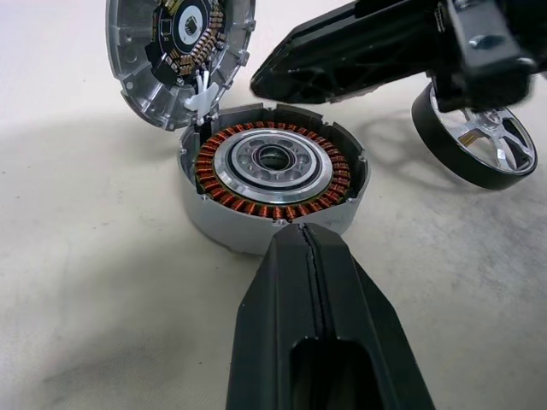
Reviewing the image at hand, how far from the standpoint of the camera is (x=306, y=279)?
6.7cm

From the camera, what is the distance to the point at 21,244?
0.146 meters

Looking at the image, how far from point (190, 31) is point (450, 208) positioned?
0.164 m

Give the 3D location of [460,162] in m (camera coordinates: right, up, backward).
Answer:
(0.109, 0.025, -0.194)

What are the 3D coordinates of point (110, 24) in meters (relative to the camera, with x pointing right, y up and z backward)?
(-0.054, 0.060, -0.111)

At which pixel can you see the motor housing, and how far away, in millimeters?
(272,175), 159 millimeters

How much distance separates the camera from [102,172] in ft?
0.597

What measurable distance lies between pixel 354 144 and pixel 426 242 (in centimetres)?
6.2

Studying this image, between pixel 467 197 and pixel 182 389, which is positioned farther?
pixel 467 197

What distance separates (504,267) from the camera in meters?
0.163

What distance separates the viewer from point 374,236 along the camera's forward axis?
170mm

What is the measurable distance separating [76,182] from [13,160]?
0.133 feet

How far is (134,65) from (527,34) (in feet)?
0.427

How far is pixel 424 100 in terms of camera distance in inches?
8.15

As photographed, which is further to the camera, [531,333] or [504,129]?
[504,129]

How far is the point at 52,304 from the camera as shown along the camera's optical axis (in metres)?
0.129

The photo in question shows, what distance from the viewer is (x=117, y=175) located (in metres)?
0.181
